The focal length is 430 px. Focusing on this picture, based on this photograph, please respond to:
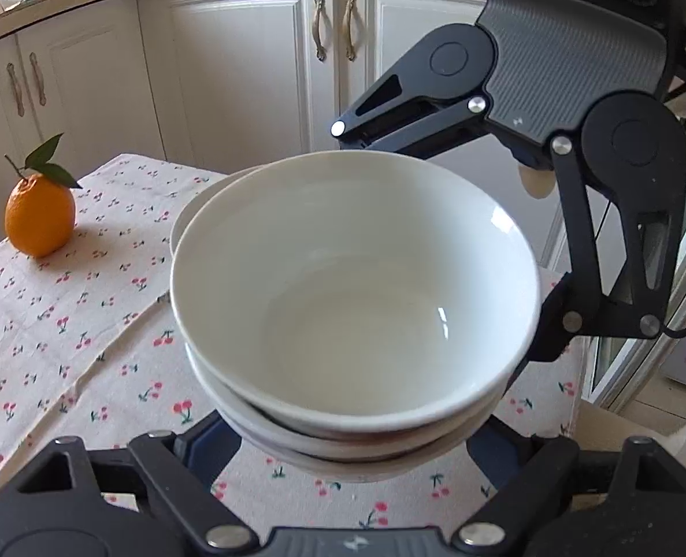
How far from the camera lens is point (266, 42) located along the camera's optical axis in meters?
0.852

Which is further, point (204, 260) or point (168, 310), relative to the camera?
point (168, 310)

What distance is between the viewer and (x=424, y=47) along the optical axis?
172mm

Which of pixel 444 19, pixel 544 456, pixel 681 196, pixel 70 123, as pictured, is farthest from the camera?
pixel 70 123

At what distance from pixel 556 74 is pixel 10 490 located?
0.203 m

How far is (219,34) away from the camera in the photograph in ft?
2.928

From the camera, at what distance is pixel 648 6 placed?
9.1cm

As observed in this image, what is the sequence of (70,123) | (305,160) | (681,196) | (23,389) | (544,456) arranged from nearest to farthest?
(544,456)
(681,196)
(305,160)
(23,389)
(70,123)

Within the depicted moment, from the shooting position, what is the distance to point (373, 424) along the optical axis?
3.37 inches

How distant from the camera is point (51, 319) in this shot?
29.9 cm

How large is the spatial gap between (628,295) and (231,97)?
1.070 metres

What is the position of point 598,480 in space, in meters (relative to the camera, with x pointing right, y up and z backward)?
(0.063, -0.049, -0.085)

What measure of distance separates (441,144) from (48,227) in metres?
0.372

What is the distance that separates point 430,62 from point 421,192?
0.067 m

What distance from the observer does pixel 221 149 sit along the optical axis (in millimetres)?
1143

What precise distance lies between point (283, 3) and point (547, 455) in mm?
935

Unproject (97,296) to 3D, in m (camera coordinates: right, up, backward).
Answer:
(-0.206, -0.012, -0.320)

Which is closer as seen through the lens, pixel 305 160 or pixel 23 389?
pixel 305 160

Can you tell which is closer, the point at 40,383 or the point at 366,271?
the point at 366,271

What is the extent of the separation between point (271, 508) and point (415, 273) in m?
0.138

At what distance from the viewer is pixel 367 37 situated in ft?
2.474

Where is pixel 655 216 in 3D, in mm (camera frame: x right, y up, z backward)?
(103, 22, -115)

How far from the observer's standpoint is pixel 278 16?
79.3 cm
